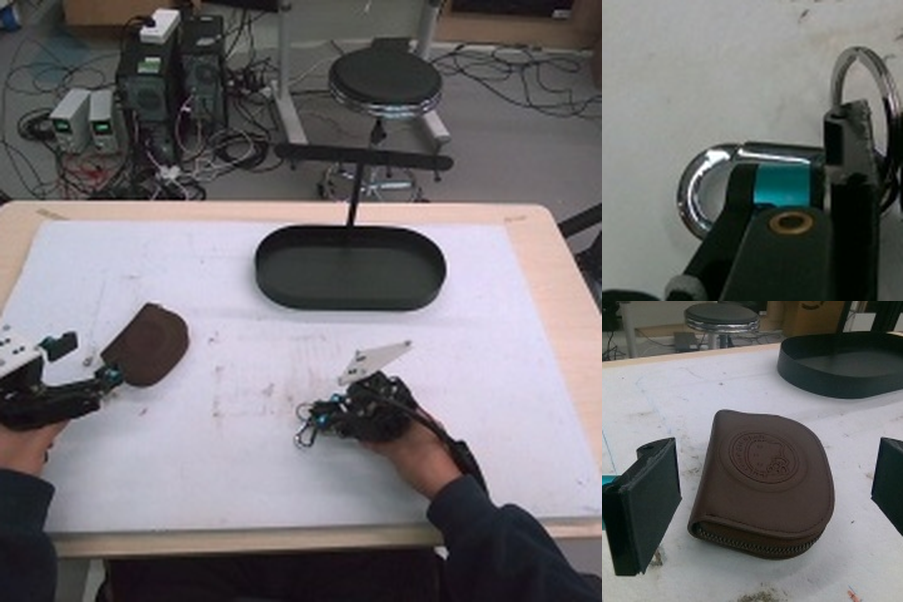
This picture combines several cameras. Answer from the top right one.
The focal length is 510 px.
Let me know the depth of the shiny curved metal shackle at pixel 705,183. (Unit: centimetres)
about 11.7 centimetres

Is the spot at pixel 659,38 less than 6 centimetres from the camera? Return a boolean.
false

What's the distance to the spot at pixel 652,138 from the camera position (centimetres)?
about 13.5 centimetres

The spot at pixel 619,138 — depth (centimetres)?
about 13.8 centimetres

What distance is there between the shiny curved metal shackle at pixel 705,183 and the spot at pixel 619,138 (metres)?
about 0.033 metres

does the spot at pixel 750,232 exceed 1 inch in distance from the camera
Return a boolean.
true

